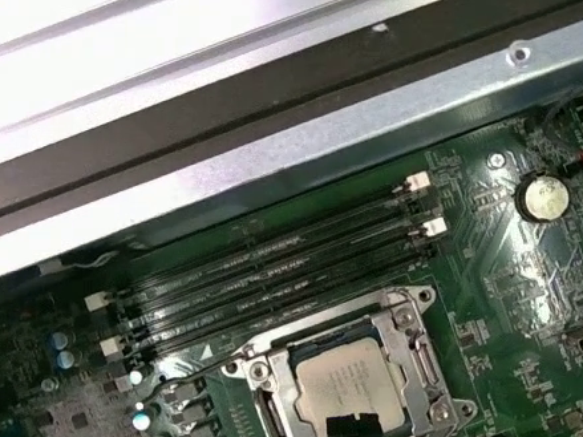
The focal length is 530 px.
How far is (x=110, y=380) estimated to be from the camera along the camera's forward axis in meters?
0.244

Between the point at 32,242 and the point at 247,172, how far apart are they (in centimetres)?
4.0

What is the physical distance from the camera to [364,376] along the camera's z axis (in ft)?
0.750

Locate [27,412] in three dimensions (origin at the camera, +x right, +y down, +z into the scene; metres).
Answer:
(-0.122, 0.090, 0.246)

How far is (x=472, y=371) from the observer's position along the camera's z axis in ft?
0.768

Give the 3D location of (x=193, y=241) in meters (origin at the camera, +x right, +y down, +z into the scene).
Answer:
(-0.044, 0.010, 0.244)

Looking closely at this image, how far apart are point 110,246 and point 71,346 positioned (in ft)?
0.190

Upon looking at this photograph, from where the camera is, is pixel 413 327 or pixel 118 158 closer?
pixel 118 158

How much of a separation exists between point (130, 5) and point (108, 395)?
0.628 ft

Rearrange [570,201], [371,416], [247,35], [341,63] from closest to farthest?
[341,63], [371,416], [570,201], [247,35]

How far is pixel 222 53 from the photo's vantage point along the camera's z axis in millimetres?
274

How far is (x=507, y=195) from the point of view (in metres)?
0.236

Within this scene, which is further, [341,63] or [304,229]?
[304,229]

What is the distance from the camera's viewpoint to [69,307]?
9.73 inches

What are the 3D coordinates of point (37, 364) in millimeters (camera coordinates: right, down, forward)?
(-117, 67, 247)

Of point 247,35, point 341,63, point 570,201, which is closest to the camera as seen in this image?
point 341,63

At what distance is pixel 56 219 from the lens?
94 millimetres

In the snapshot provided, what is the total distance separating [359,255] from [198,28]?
0.466 ft

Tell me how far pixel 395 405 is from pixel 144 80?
7.90 inches

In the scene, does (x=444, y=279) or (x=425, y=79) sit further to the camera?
(x=444, y=279)

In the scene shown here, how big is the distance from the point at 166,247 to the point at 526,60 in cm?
18.7

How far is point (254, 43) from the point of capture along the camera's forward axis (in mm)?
273

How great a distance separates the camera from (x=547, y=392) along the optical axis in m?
0.232
